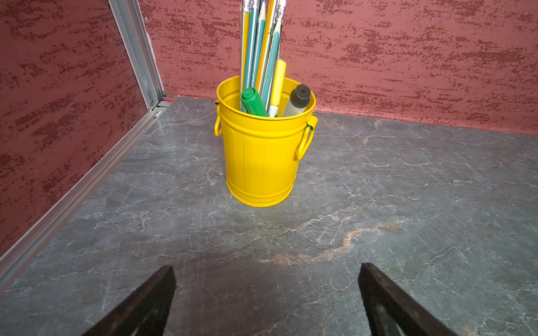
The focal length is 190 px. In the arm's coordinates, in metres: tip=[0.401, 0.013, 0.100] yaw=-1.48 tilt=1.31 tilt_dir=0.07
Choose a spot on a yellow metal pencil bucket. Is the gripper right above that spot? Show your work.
Yellow metal pencil bucket: pixel (259, 163)
Where the gripper would land: (259, 319)
Error right in the picture ~ -0.006 m
Error up in the picture ~ 0.103 m
Picture right, in the arm's axes = (cos(yaw), sin(yaw)) = (cos(-1.48), sin(-1.48)) = (0.091, -0.996)
Picture up, in the arm's axes = (-sin(yaw), cos(yaw)) = (0.996, 0.091)
Move = error right * picture right + error up * picture up = -0.006 * (0.091, -0.996) + 0.103 * (0.996, 0.091) = (0.102, 0.015) m
Target = tip + move = (0.401, 0.013) + (0.102, 0.015) = (0.503, 0.028) m
Length of the move = sqrt(0.102**2 + 0.015**2) = 0.103 m
Lined up (within 0.02 m)? 0.103 >= 0.02, so no
